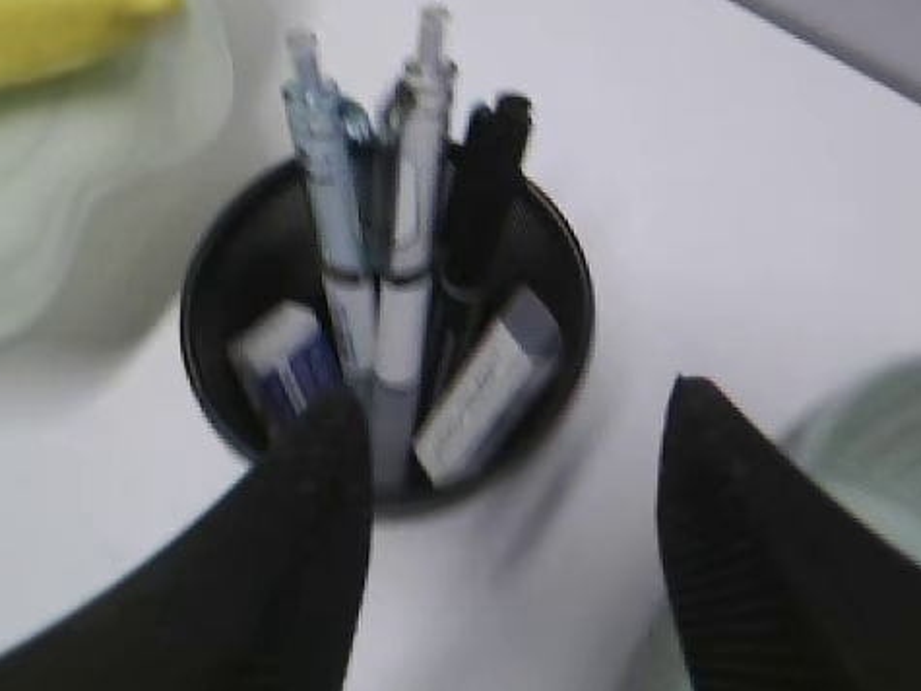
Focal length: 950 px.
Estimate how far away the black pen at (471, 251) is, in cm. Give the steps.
True size ≈ 1.2 cm
Edge pixels: (442, 243), (493, 257)
Apparent size = √((493 - 442)² + (257 - 243)²) = 53 px
Distance from the camera = focal length · true size / apparent size = 950 · 1.2 / 53 = 21.5 cm
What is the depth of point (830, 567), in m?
0.08
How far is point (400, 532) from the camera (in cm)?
27.0
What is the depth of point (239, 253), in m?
0.20
